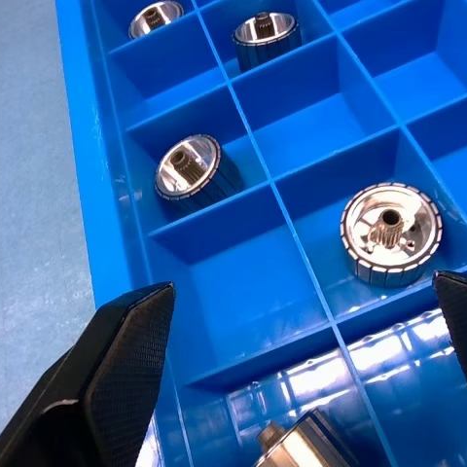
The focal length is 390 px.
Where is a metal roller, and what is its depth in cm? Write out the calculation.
Position in the image: (390, 223)
Opposite edges: (391, 183), (391, 286)
Size in the image = 286 − 183 = 103 px
True size ≈ 3.9 cm
Distance from the camera = focal length × true size ÷ size in the image = 390 × 3.9 ÷ 103 = 14.8 cm
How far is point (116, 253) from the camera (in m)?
0.124
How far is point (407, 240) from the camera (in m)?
0.138
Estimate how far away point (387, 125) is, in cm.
15.2
